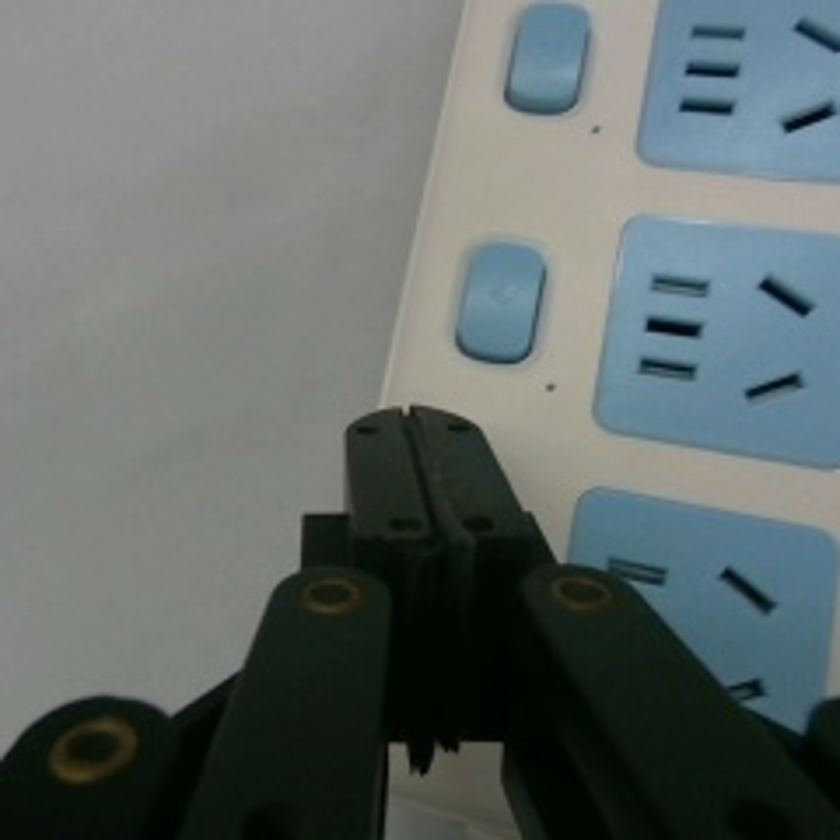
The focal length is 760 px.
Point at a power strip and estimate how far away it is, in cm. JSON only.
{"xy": [722, 330], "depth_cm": 10.8}
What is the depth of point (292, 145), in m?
0.163
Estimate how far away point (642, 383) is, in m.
0.109
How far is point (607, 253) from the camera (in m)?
0.114
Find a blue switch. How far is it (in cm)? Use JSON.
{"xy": [498, 302], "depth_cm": 11.4}
